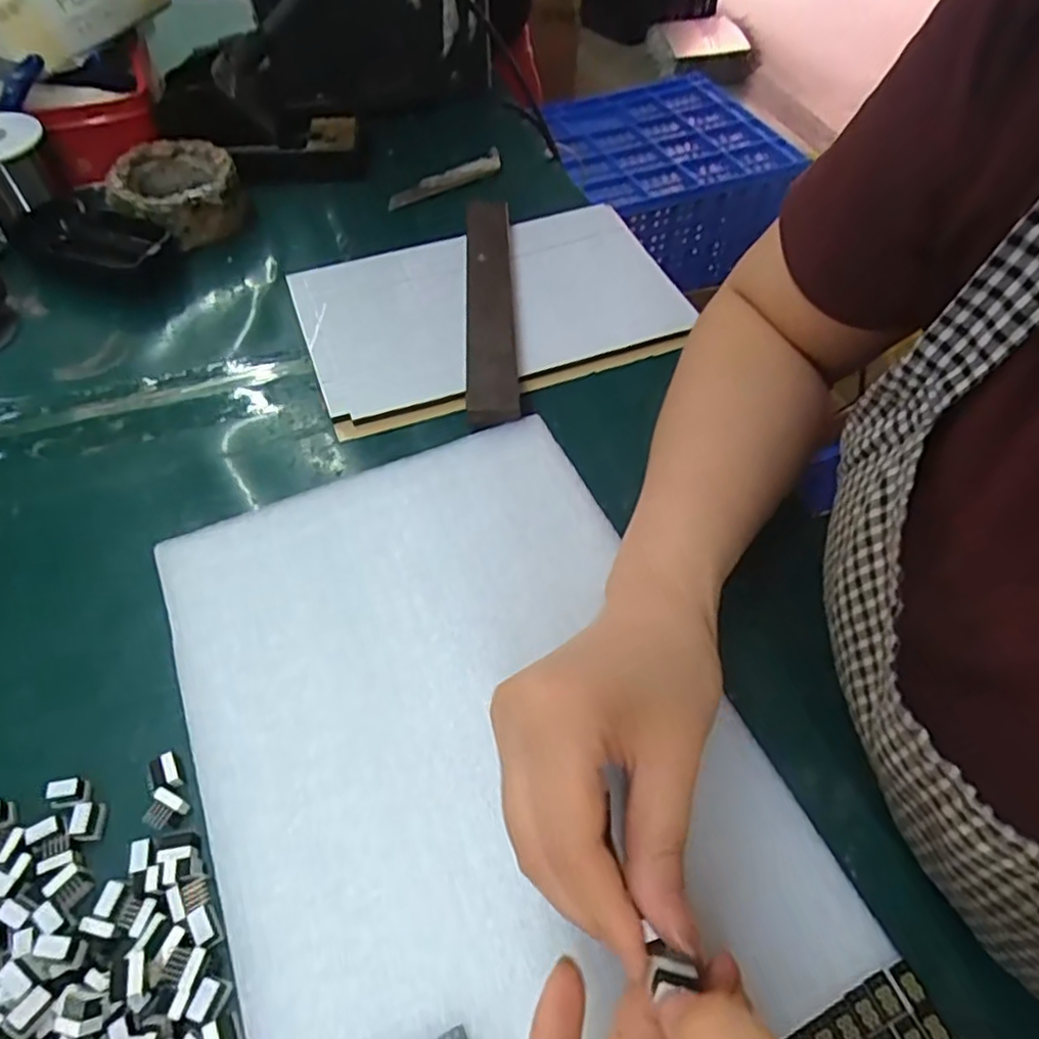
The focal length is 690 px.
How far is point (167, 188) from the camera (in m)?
0.479
